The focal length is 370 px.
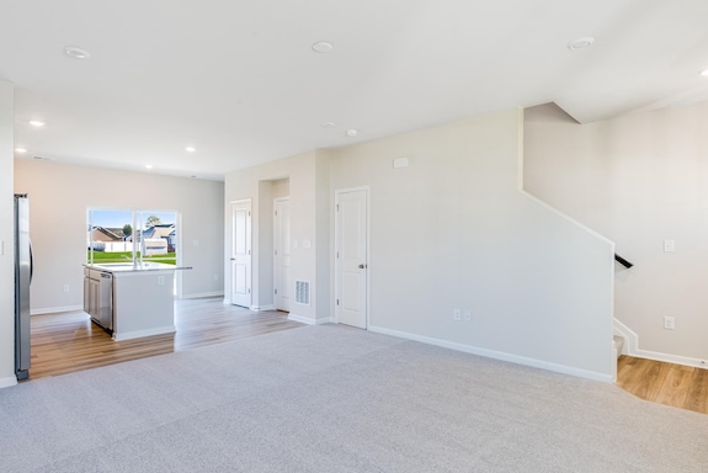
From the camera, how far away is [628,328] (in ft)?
14.3

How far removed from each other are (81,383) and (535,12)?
474 centimetres

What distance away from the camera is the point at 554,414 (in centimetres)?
280

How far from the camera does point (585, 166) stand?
455 centimetres

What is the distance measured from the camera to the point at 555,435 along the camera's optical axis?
8.20ft

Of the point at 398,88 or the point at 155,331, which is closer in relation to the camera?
the point at 398,88

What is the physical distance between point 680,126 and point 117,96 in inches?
233

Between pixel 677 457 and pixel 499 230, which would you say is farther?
pixel 499 230

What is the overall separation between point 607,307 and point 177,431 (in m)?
3.82

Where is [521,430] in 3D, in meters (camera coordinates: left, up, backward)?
(-1.17, -1.36, -2.56)

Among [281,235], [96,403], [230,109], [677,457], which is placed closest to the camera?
[677,457]

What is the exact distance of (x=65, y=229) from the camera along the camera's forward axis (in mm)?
6979

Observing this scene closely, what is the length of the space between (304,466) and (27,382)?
307 centimetres

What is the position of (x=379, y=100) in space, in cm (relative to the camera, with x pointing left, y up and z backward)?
(-27, 141, -382)

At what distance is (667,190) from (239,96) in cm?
473

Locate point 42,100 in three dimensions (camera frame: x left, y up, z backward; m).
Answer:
(3.21, 1.40, -3.77)

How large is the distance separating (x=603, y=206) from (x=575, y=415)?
2740mm

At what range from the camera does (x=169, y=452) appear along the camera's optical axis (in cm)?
225

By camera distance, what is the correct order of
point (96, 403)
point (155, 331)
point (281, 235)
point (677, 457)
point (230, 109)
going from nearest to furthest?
point (677, 457)
point (96, 403)
point (230, 109)
point (155, 331)
point (281, 235)

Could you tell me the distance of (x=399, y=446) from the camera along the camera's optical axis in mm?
2336

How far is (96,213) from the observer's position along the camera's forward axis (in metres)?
7.44

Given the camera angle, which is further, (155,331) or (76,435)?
(155,331)

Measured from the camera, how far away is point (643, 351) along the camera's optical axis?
4.25m
